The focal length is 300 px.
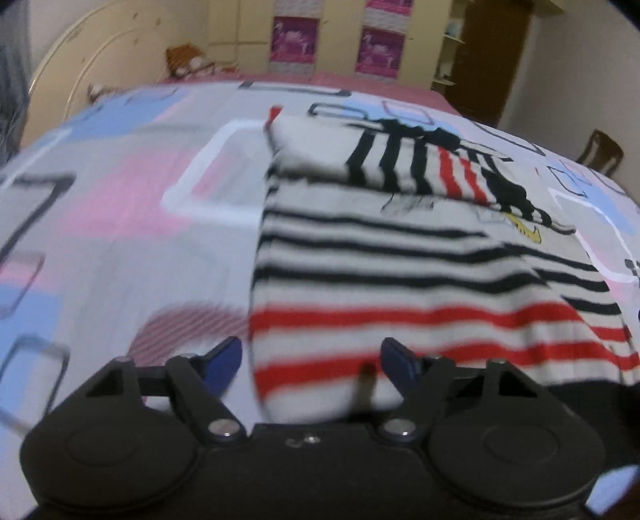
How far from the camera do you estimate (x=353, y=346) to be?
0.175 metres

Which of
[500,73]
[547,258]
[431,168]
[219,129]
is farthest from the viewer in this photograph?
[500,73]

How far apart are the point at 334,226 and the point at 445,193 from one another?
0.156 meters

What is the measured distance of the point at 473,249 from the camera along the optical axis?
0.250m

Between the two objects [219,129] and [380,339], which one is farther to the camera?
[219,129]

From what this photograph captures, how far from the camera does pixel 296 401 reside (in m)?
0.149

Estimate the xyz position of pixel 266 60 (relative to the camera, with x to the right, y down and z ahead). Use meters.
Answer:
(-0.414, -1.851, 2.110)

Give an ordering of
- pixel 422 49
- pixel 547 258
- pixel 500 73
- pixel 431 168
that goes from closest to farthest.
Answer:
pixel 547 258 < pixel 431 168 < pixel 422 49 < pixel 500 73

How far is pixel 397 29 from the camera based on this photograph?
1862 millimetres

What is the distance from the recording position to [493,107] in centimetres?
271.4

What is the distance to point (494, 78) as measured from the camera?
7.941ft

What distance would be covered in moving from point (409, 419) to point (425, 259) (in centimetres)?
19.2

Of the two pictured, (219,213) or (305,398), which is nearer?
(305,398)

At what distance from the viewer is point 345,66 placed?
2.170 meters

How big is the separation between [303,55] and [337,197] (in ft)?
8.416

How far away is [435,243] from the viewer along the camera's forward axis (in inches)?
9.89

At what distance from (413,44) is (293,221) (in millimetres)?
2764

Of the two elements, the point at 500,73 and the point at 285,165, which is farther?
the point at 500,73

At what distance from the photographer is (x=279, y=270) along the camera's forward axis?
0.209 m

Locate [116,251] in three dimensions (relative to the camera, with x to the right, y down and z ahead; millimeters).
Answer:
(-162, -16, 205)

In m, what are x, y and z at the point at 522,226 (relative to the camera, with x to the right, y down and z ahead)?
(0.261, -0.056, 0.304)

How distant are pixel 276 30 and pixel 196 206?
2599 mm

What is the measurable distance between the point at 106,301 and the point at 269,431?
18.0 cm
